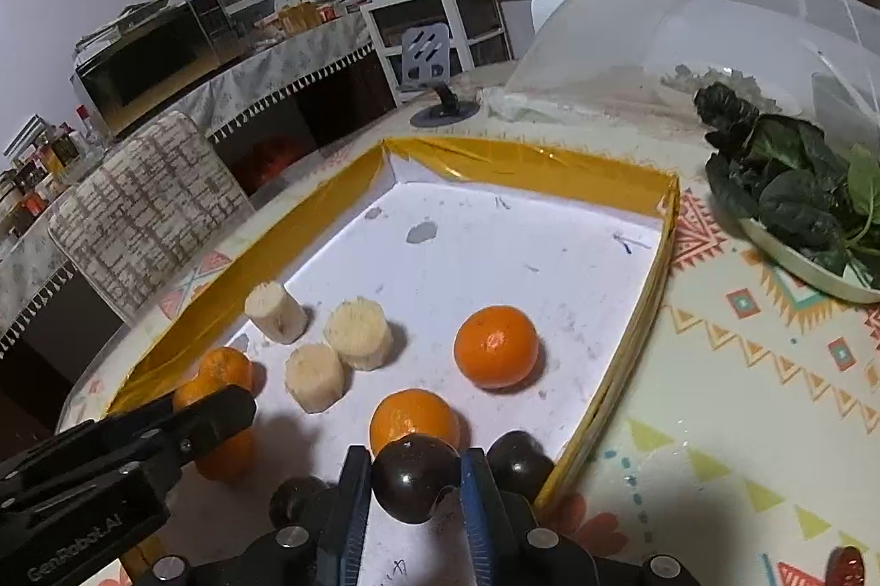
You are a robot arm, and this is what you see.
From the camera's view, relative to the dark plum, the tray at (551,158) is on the right.
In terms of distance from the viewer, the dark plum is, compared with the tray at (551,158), closer.
